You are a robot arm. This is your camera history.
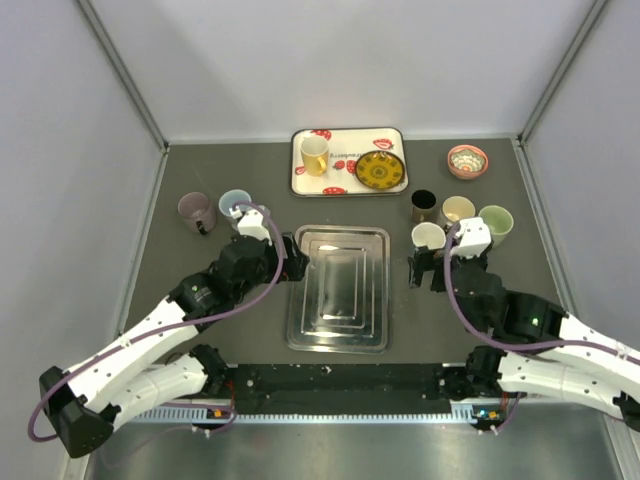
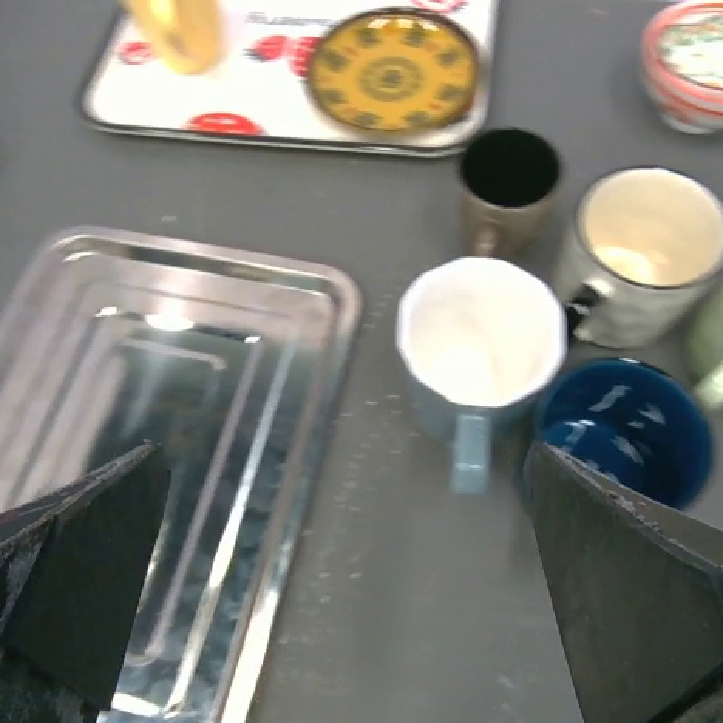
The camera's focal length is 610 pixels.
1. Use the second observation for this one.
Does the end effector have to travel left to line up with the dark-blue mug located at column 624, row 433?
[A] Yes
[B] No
[B]
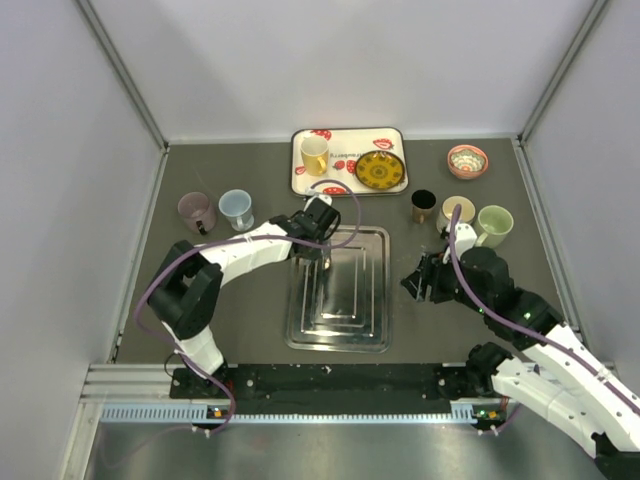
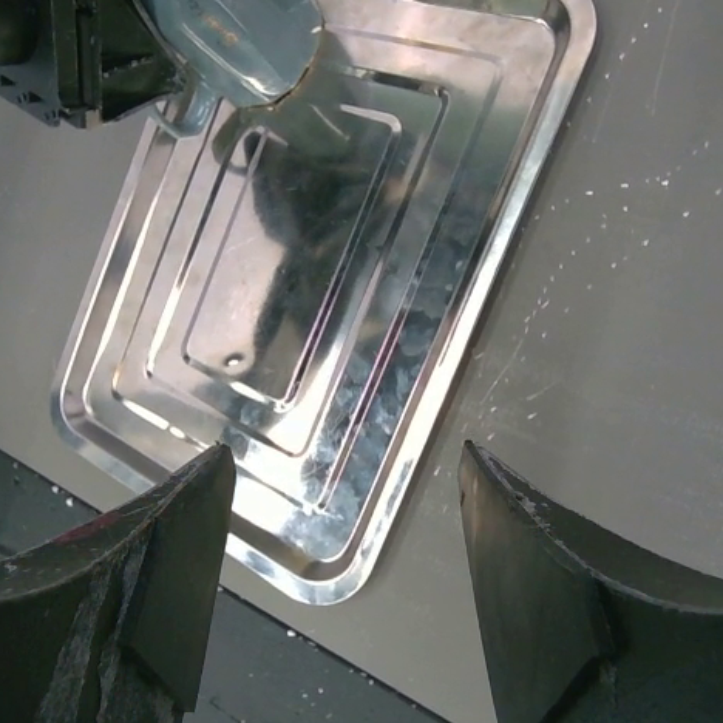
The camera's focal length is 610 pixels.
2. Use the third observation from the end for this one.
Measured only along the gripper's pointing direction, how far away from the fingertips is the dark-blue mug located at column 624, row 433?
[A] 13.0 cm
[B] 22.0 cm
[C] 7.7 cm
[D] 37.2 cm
[A]
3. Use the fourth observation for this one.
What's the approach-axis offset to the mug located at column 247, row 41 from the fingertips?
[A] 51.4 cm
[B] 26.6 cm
[B]
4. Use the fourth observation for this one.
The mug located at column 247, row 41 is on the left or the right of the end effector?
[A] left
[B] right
[A]
